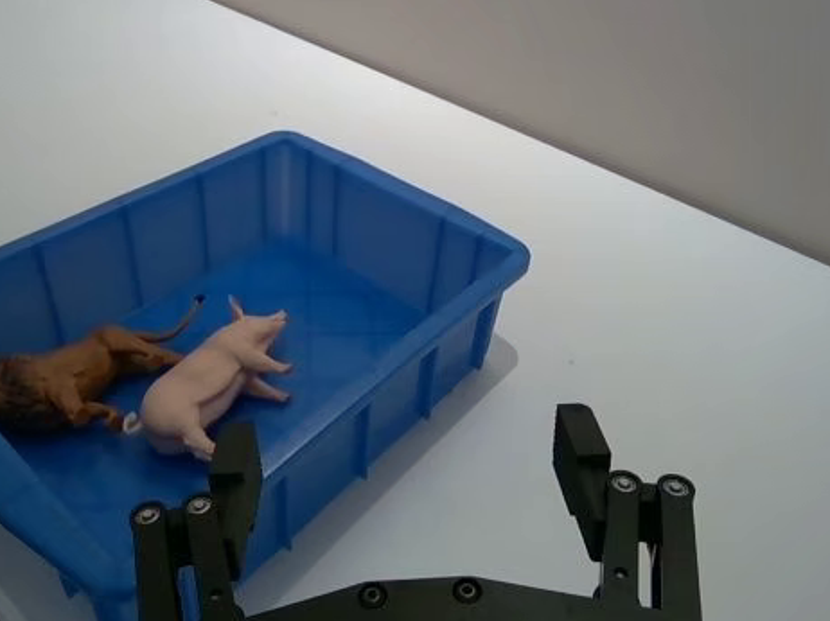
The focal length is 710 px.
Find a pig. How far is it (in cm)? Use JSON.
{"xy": [193, 395], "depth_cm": 31.5}
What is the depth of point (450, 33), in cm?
63.9
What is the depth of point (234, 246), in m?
0.430
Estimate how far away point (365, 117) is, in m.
0.618
